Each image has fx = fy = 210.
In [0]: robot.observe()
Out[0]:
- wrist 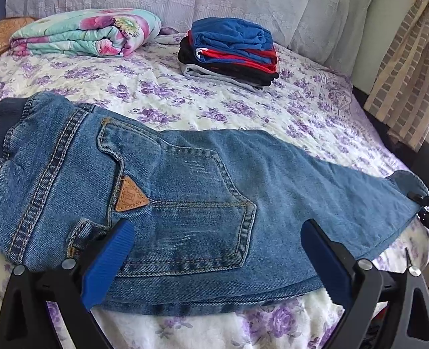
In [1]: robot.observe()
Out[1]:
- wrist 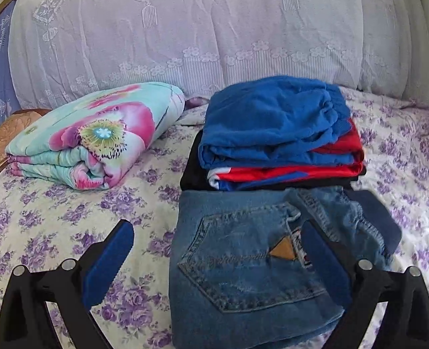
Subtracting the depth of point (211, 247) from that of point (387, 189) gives 13.6 cm.
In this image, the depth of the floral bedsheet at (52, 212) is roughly 25.8 cm.
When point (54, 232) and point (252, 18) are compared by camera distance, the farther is point (252, 18).
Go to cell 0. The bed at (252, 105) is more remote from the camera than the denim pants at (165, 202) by 27.9 cm.
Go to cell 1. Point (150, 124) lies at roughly 42.0 cm from the camera.
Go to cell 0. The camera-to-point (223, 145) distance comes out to 19.0 cm.
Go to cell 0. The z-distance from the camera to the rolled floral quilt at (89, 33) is 35.4 cm.
